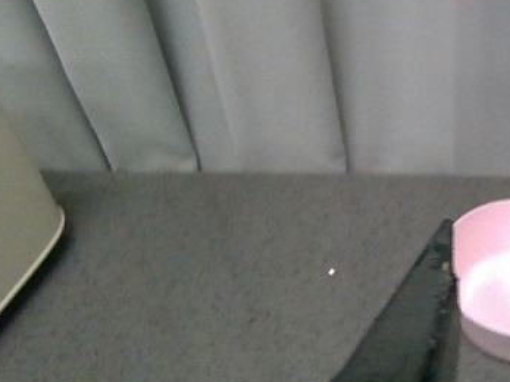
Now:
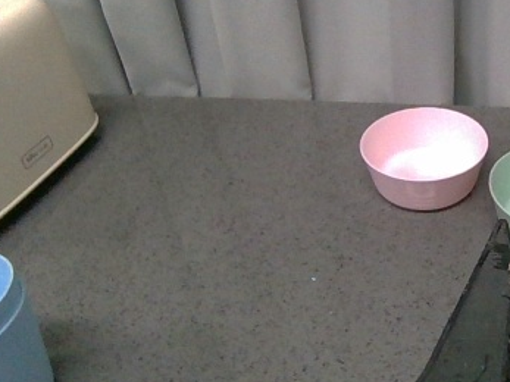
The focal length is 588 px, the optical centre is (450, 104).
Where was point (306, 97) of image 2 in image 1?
[339, 169]
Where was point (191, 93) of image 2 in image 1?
[189, 167]
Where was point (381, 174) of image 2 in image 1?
[478, 326]
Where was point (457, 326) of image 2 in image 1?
on the gripper
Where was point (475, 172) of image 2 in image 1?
out of view
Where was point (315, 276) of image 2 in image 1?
out of view
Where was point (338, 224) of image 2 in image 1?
out of view
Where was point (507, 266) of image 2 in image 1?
on the gripper
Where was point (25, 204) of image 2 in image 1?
out of view
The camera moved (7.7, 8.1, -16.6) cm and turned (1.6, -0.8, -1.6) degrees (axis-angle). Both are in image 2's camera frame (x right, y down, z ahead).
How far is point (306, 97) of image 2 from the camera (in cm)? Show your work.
Same point in image 1: (339, 169)
Lens distortion: small
Without the rotation = (339, 169) rotated by (-1.6, 0.8, 1.6) degrees = (345, 182)
Parallax in y = 182 - 97 = 85 px
Pixels from centre = 182 - 104 = 78 px
Depth = (focal length * move down - pixels from centre * move ahead) / parallax = (588 * 8.1 - 78 * (-16.6)) / 85 = (4762.8 - (-1294.8)) / 85 = 6057.6 / 85 = 71.3 cm
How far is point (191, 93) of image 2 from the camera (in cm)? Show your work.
Same point in image 1: (189, 167)
Lens distortion: small
Without the rotation = (189, 167) rotated by (-1.6, 0.8, 1.6) degrees = (196, 176)
Parallax in y = 176 - 93 = 83 px
Pixels from centre = 176 - 104 = 72 px
Depth = (focal length * move down - pixels from centre * move ahead) / parallax = (588 * 8.1 - 72 * (-16.6)) / 83 = (4762.8 - (-1195.2)) / 83 = 5958 / 83 = 71.8 cm
